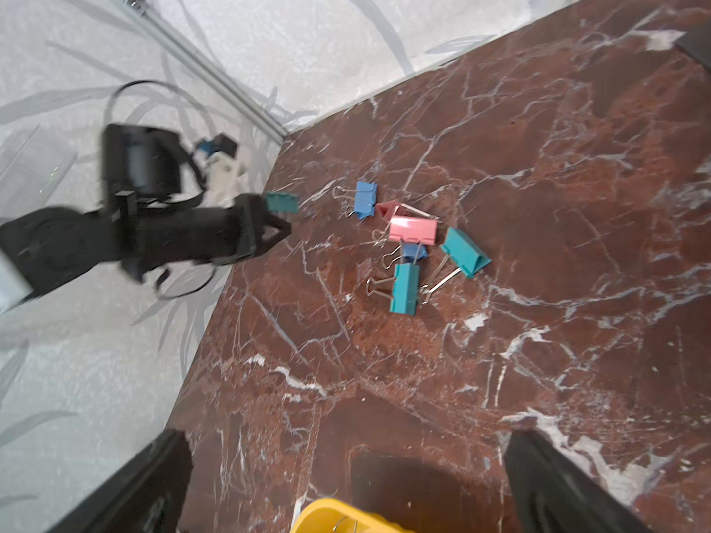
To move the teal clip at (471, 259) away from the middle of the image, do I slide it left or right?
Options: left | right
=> right
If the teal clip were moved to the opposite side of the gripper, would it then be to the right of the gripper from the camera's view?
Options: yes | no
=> no
